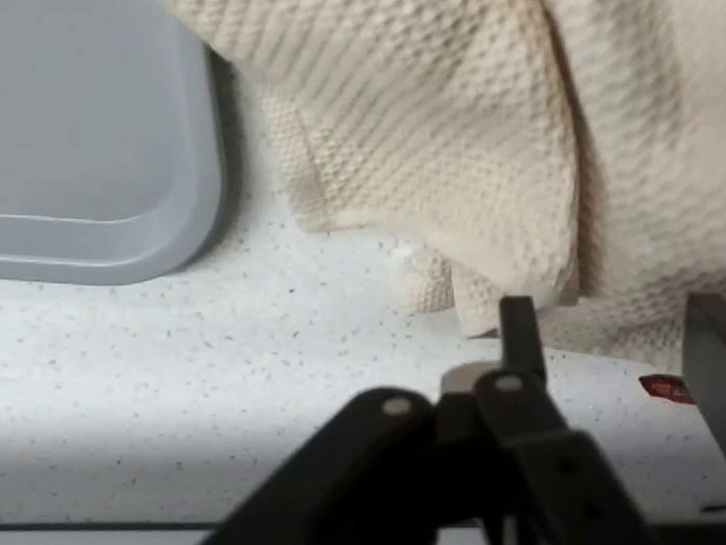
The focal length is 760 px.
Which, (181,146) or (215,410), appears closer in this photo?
(181,146)

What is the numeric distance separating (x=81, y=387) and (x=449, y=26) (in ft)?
0.866

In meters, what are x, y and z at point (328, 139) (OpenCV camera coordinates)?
(-0.010, -0.043, 0.248)

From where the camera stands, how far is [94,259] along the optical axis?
31.2cm

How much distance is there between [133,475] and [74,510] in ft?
0.156

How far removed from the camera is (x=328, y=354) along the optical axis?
0.344m

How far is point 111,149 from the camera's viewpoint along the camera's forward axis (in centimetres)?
29.6

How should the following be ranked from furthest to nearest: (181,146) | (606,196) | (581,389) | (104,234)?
(581,389), (104,234), (181,146), (606,196)

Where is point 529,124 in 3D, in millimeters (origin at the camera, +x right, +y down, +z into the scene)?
(46, -41, 205)

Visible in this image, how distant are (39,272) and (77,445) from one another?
118mm

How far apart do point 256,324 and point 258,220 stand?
0.175 feet

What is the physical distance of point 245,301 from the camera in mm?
332

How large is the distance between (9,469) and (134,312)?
0.442ft

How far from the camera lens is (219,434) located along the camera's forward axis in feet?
1.252

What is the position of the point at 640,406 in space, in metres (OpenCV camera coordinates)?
(0.127, 0.062, 0.336)

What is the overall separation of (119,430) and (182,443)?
0.030 m

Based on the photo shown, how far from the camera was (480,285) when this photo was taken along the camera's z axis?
0.864ft

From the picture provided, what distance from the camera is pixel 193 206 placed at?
28.9cm

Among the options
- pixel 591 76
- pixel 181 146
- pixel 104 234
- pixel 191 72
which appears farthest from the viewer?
pixel 104 234

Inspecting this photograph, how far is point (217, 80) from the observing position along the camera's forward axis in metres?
0.274

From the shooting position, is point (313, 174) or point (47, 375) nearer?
point (313, 174)

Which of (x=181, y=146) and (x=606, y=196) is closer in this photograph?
(x=606, y=196)

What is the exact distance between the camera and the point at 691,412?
333mm
